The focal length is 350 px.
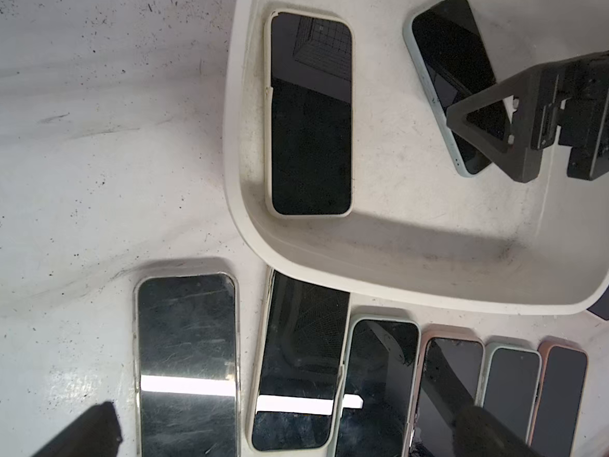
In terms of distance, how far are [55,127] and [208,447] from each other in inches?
9.74

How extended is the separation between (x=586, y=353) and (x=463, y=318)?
0.198m

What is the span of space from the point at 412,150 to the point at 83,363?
0.314 meters

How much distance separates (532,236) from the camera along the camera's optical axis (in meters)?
0.373

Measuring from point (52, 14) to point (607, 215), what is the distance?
0.466 m

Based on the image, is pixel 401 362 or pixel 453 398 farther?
pixel 453 398

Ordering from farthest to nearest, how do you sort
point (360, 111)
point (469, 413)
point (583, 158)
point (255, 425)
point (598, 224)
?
point (598, 224) > point (360, 111) > point (255, 425) > point (583, 158) > point (469, 413)

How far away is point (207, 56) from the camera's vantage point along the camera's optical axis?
0.262 meters

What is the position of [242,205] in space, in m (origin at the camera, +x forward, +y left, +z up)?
(0.197, 0.036, 0.012)

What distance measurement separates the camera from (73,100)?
0.764ft

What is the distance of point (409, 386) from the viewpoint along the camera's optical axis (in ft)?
1.090

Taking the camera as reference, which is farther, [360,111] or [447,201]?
[447,201]

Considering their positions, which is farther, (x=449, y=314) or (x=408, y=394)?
(x=449, y=314)

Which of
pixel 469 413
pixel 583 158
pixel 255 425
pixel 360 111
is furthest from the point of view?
pixel 360 111

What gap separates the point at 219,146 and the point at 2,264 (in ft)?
0.533

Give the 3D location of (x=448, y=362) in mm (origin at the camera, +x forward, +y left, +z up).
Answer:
(349, -140, -123)

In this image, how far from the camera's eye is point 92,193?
0.240 metres

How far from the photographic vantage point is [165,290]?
252 millimetres

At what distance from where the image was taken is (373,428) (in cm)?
32.0

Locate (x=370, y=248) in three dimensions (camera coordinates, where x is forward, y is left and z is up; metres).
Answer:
(0.316, -0.058, -0.017)

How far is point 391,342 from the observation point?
1.059 feet

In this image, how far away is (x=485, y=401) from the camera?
368mm

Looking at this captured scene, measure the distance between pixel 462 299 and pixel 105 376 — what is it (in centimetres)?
26.2
